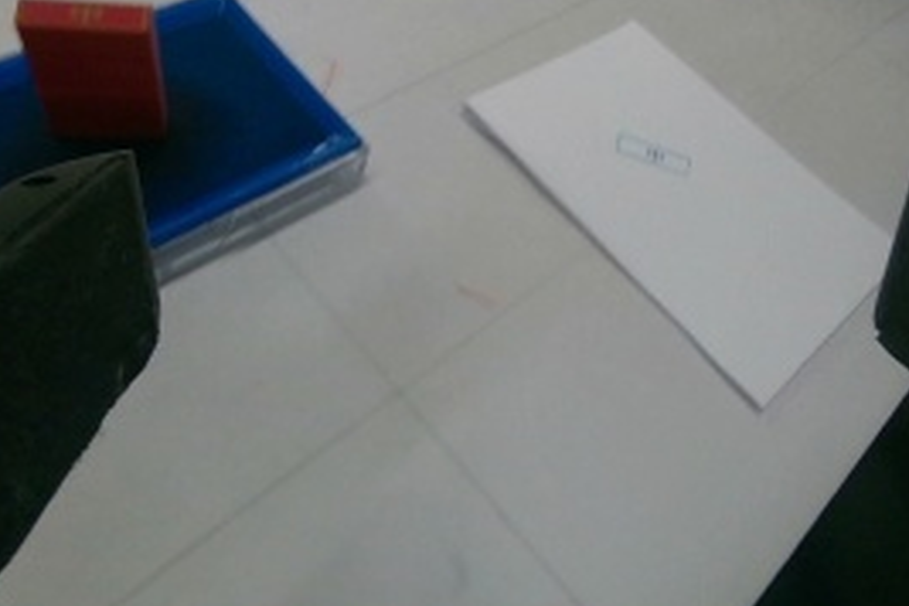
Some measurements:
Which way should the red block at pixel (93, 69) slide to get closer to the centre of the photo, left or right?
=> Right.
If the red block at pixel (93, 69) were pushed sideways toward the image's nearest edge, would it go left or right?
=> Left.
